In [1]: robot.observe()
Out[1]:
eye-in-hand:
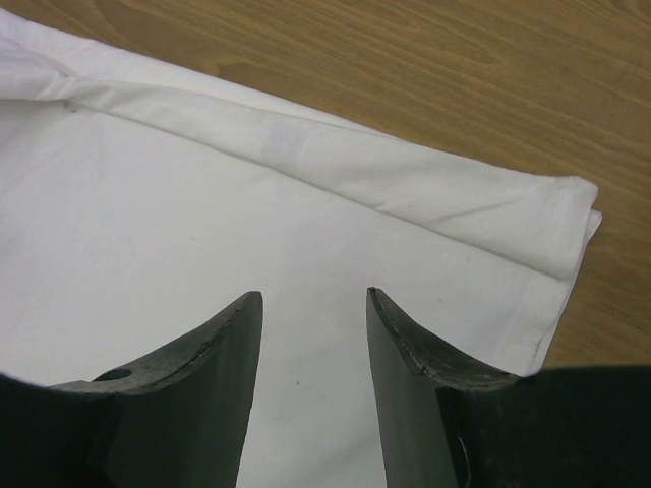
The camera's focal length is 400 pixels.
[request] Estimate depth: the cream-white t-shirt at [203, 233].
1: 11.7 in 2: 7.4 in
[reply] 1
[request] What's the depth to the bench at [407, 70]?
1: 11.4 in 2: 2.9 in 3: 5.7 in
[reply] 1
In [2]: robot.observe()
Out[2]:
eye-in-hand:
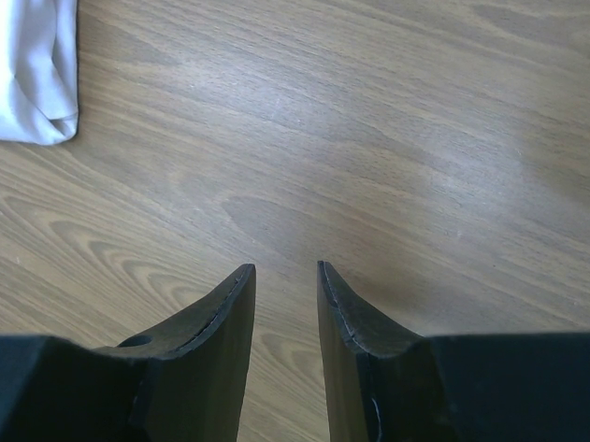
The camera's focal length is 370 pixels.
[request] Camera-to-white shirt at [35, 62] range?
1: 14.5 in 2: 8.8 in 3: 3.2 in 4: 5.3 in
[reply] 2
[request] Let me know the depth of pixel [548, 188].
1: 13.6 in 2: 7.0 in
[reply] 2
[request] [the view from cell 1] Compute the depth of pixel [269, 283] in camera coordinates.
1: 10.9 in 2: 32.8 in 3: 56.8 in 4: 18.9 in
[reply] 1
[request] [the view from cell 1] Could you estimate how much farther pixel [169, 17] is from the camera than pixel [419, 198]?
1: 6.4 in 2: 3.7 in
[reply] 2
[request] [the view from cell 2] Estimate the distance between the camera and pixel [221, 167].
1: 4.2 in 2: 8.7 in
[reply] 2
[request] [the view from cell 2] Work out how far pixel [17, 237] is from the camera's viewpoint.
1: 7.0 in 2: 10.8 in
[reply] 2
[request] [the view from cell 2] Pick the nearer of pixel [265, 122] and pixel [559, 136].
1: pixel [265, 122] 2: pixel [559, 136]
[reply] 2
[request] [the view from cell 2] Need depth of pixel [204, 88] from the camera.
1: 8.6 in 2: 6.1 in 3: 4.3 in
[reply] 1
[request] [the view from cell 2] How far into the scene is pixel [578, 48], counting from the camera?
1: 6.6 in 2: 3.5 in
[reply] 1
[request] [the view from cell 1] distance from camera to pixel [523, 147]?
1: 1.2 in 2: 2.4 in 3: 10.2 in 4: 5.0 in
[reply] 3
